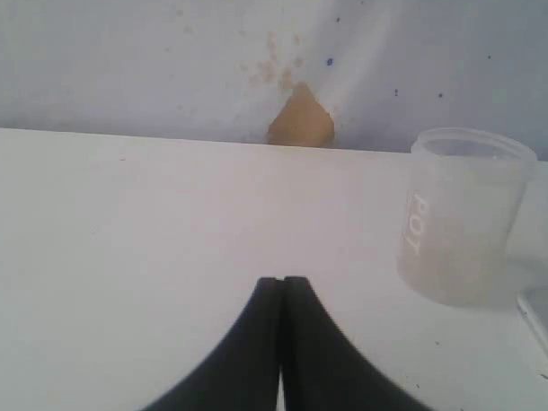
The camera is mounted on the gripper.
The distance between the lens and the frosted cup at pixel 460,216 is 14.1 in.
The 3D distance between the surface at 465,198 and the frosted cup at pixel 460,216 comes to 0.7 in.
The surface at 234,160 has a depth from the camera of 26.3 in.
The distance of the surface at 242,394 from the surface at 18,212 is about 21.1 in.
